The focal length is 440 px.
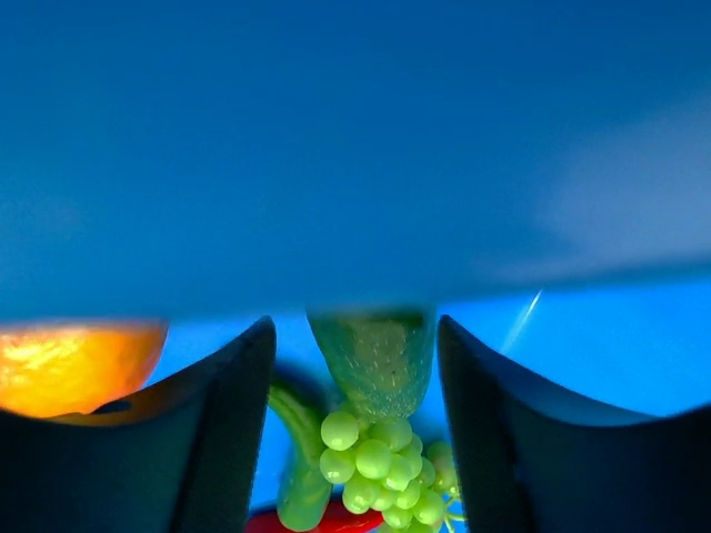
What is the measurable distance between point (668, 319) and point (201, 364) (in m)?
0.282

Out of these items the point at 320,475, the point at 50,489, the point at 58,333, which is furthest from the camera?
the point at 320,475

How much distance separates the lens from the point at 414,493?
0.820ft

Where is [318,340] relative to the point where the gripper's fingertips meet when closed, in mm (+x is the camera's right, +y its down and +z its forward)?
(-12, 10, 8)

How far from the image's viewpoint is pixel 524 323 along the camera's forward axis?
0.233m

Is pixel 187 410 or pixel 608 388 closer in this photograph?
pixel 187 410

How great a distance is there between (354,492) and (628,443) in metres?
0.210

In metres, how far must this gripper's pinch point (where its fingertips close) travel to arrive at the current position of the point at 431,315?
0.029

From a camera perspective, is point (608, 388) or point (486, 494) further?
point (608, 388)

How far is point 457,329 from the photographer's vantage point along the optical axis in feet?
0.413

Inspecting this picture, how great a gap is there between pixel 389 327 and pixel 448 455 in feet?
0.609

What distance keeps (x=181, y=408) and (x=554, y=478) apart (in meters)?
0.058

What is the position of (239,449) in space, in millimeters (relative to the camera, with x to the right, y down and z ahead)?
(-27, 43, 100)

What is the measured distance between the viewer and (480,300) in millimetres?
216

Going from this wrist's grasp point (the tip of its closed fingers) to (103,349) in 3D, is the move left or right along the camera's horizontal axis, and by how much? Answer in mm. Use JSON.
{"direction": "left", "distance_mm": 63}

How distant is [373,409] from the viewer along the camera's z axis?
176mm

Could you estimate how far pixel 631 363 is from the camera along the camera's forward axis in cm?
28.5

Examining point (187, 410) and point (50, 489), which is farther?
point (187, 410)

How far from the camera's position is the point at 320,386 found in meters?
0.219

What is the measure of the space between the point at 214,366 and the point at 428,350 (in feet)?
0.284

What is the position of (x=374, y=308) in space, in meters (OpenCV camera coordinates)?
(0.006, 0.014, 0.140)

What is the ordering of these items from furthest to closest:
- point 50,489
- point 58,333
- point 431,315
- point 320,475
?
point 320,475, point 431,315, point 58,333, point 50,489

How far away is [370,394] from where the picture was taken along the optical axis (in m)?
0.166

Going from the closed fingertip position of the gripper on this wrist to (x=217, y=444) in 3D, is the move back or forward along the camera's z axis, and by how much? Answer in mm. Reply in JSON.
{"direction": "back", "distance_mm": 64}

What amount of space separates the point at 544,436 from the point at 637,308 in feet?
0.767

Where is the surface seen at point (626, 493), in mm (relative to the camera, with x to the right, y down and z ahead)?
(30, 26, 48)

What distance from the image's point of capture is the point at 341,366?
0.518ft
